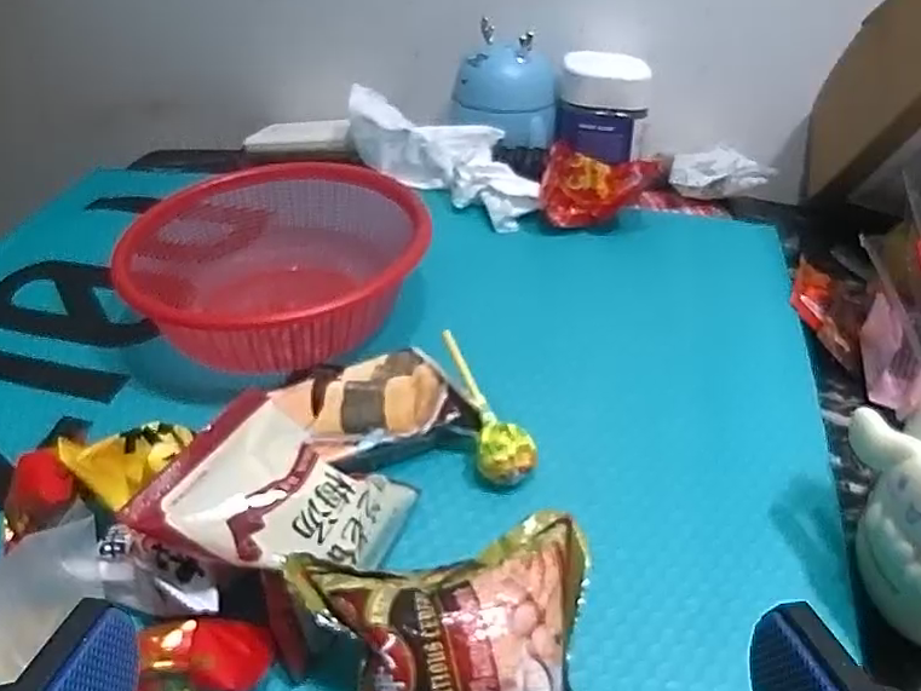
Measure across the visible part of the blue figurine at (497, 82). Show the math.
Actual span ≈ 7.7 cm
Opposite edges: (457, 70), (555, 100)
Apparent span = sqrt((555 - 457)^2 + (100 - 70)^2) = 102 px
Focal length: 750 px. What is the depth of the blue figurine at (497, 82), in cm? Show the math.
Distance from the camera = focal length * actual span / apparent span = 750 * 7.7 / 102 = 56.6 cm
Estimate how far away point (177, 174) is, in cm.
59.6
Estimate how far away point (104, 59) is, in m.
0.64
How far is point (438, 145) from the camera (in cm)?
53.2
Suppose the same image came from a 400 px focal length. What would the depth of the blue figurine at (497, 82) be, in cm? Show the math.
Distance from the camera = focal length * actual span / apparent span = 400 * 7.7 / 102 = 30.2 cm
